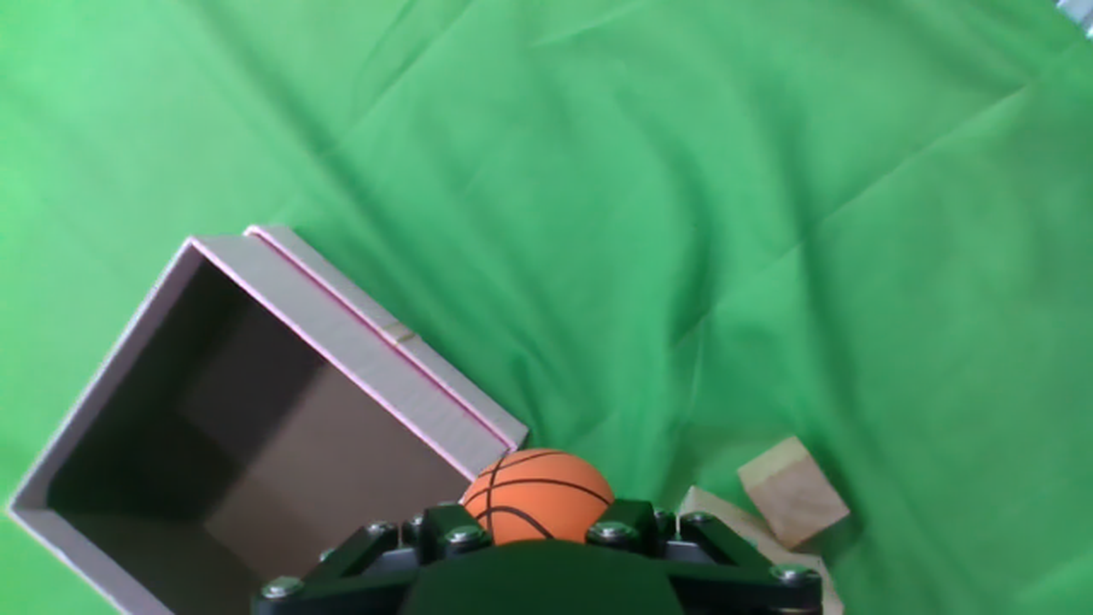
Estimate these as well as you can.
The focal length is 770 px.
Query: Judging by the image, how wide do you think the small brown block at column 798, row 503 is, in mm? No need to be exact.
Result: The small brown block at column 798, row 503: about 30 mm.
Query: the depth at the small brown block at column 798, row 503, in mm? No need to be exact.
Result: Approximately 322 mm.
